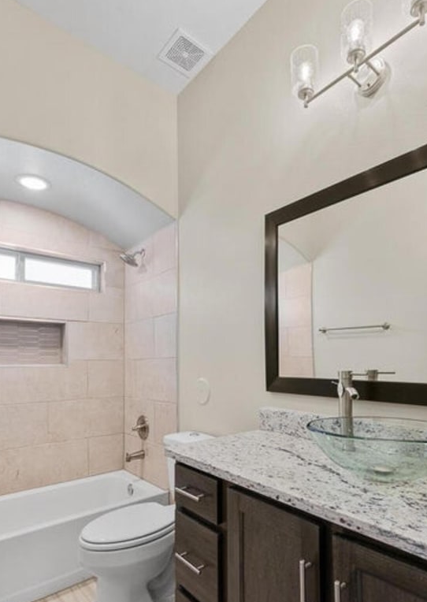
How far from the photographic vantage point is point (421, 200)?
128cm

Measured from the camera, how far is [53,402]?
2.75 metres

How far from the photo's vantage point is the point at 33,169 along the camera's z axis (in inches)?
89.7

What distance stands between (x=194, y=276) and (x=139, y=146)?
898 millimetres

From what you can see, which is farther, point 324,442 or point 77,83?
point 77,83

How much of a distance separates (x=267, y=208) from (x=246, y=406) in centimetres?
100

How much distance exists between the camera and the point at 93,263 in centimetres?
309

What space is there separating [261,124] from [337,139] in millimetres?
525

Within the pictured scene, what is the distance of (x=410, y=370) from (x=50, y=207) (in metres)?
2.58

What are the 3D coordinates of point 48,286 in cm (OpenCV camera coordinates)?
(-122, -11, 283)

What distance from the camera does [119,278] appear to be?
3170 millimetres

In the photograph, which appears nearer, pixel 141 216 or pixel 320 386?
pixel 320 386

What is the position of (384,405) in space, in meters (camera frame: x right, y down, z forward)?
(0.61, 0.37, 1.32)

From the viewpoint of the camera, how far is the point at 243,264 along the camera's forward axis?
6.57 ft

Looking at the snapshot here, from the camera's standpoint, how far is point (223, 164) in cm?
220

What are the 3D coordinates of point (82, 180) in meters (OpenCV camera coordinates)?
(-0.81, -0.74, 2.38)

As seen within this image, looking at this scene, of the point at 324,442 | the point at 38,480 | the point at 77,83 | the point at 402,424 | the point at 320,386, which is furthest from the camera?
the point at 38,480

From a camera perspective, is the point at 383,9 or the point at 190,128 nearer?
the point at 383,9

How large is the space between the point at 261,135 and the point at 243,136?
0.15 metres

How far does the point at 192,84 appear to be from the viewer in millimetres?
2526

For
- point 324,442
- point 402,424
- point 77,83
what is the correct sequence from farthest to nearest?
point 77,83 → point 402,424 → point 324,442

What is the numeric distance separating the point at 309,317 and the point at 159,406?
143cm

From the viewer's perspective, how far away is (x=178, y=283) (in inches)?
99.3
